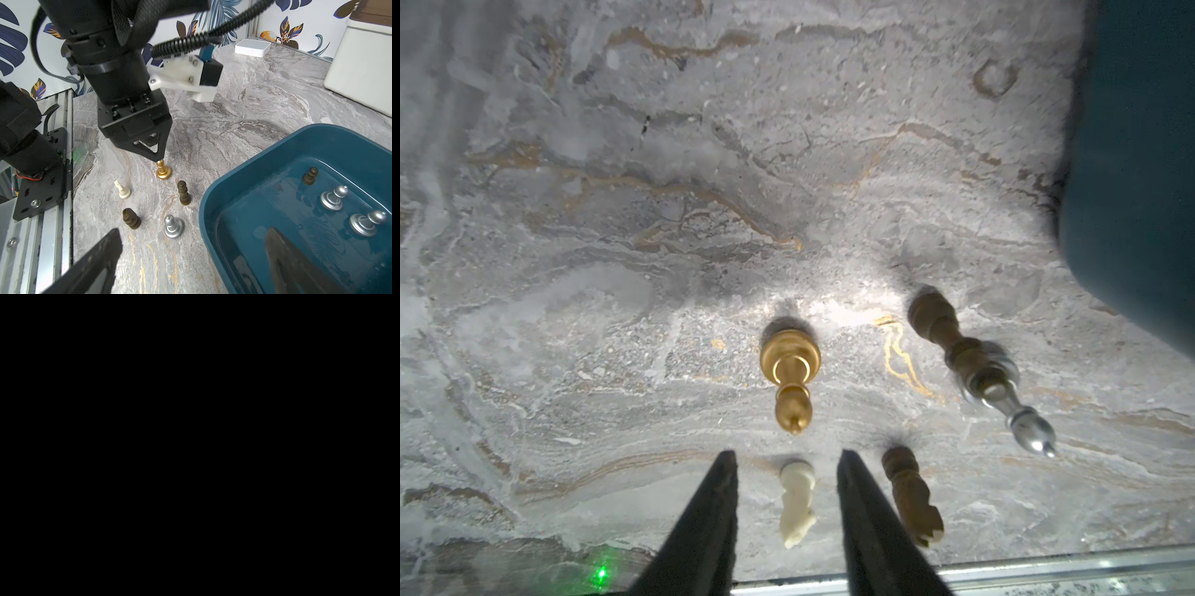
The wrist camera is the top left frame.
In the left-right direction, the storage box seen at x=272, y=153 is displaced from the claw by 10 cm to the right.
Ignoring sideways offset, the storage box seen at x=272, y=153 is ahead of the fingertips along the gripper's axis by 13 cm.
